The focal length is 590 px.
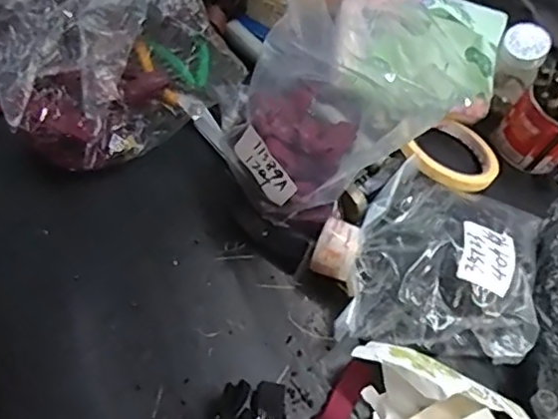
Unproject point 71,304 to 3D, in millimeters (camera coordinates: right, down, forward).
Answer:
(-149, 68, 418)

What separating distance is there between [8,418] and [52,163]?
7.39 inches

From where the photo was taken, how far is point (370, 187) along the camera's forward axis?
0.50m

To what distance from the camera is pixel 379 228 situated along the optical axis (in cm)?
47.7

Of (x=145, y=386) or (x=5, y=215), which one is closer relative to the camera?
(x=145, y=386)

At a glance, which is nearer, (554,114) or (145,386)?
(145,386)

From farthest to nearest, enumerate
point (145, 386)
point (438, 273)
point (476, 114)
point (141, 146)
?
point (476, 114)
point (141, 146)
point (438, 273)
point (145, 386)

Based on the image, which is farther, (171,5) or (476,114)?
(476,114)

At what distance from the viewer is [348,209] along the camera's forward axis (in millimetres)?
481

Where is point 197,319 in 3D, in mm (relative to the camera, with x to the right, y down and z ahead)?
(-60, 81, 435)

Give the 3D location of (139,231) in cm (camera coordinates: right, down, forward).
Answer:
(-10.9, 1.8, 46.0)

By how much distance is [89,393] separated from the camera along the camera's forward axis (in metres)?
0.39

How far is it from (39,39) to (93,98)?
62 mm

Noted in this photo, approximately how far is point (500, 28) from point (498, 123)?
0.286ft

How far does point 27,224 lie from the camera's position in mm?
441

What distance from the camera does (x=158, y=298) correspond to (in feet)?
1.44

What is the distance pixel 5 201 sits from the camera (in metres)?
0.45

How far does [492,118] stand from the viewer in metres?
0.57

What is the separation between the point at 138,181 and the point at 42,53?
123mm

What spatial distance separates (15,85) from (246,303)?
24.3 cm

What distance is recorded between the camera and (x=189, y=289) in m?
0.45

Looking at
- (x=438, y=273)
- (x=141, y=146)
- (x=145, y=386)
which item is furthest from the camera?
(x=141, y=146)

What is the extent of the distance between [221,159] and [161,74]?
0.08 m
